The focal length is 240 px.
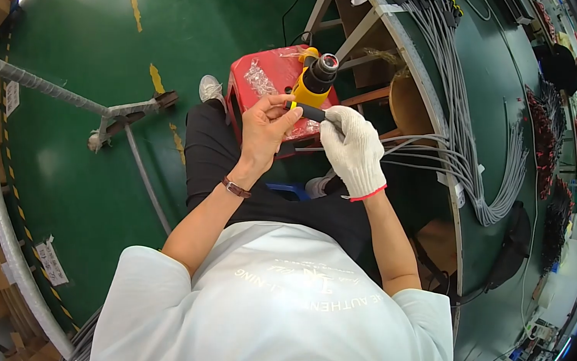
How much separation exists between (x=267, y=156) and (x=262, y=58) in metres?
0.404

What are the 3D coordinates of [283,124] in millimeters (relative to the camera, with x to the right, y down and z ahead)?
(-7, -79, 329)

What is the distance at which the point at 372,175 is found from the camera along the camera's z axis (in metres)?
0.333

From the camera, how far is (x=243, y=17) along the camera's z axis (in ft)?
3.102

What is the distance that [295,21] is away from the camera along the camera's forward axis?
3.406 feet

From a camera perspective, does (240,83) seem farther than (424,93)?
Yes

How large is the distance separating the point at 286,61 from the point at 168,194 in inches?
31.66

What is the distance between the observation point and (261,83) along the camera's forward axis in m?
0.597

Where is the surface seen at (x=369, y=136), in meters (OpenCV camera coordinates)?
(0.116, -0.059, 0.317)

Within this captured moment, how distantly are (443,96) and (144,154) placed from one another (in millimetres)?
1154

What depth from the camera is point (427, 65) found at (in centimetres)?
38.3

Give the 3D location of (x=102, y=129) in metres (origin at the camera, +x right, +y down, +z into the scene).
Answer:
(-0.744, -0.201, 0.720)

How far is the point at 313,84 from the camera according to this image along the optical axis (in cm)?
43.5

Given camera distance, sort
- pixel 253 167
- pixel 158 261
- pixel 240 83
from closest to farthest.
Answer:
pixel 158 261, pixel 253 167, pixel 240 83

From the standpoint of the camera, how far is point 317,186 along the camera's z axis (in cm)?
101.0

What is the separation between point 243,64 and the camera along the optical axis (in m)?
0.589

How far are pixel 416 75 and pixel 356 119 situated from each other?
209mm

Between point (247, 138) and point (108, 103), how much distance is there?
1251 mm

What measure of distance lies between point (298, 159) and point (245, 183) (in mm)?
747

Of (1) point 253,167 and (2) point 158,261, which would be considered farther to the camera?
(1) point 253,167

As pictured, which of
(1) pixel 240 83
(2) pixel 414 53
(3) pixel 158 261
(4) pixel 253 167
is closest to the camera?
(3) pixel 158 261

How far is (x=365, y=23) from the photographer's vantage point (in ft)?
1.845

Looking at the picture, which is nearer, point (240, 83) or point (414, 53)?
point (414, 53)
